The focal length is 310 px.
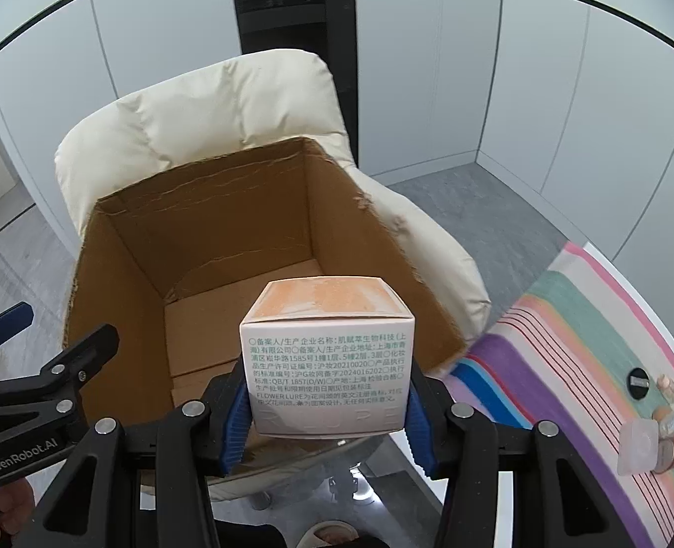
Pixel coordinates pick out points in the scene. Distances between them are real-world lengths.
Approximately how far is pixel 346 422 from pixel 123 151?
50.8cm

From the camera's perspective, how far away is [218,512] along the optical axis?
54.9 centimetres

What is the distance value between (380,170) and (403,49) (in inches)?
20.93

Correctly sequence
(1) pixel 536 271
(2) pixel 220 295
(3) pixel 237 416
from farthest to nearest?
(1) pixel 536 271 → (2) pixel 220 295 → (3) pixel 237 416

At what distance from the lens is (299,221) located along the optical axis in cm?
43.4

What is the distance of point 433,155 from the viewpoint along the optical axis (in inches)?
51.66

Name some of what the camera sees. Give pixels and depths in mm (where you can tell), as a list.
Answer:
- black round lid [639,383]
- small pink carton [328,356]: 84 mm
- cream padded chair [203,122]: 432 mm
- small pale bottle [666,386]
- clear square lid [639,446]

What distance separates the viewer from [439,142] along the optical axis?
1.271 m

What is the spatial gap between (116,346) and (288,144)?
0.287m

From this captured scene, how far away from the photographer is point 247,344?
0.274ft

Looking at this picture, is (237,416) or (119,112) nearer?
(237,416)

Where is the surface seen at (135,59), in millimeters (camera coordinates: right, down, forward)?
(-526, -569, 527)

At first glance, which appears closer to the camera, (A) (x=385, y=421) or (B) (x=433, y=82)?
(A) (x=385, y=421)

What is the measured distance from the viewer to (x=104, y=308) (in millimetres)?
244

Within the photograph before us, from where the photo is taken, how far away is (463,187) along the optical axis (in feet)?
4.341

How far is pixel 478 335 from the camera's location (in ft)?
1.188

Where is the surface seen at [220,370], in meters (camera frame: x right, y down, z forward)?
(-0.155, 0.129, 0.376)
